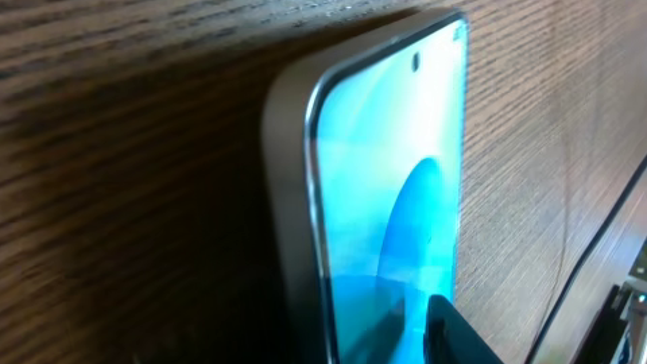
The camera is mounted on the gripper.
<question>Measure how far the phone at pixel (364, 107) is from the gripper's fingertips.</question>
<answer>approximately 5.0 centimetres</answer>
